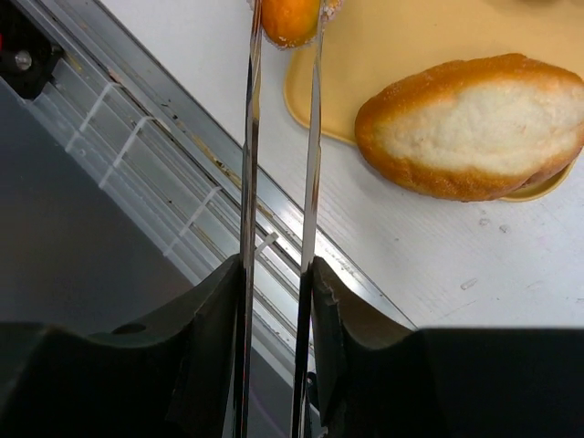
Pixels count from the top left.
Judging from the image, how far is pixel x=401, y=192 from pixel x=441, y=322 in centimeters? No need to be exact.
~12 cm
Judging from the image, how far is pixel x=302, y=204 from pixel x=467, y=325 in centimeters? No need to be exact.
~17 cm
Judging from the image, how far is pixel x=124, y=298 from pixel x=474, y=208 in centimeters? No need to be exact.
~36 cm
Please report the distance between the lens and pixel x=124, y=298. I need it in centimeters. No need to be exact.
~39 cm
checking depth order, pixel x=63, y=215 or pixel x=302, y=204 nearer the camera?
pixel x=302, y=204
